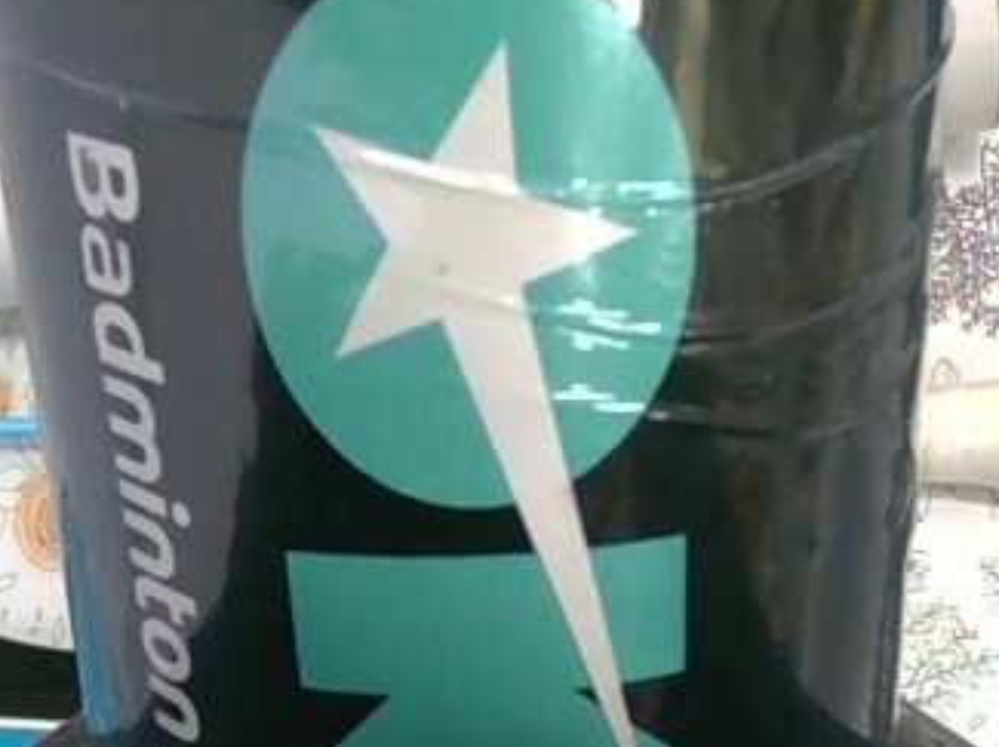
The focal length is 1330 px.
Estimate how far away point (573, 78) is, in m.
0.07
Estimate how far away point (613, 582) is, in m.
0.08
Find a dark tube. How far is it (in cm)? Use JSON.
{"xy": [459, 59], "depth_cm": 6.5}
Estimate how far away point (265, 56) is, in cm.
6.6
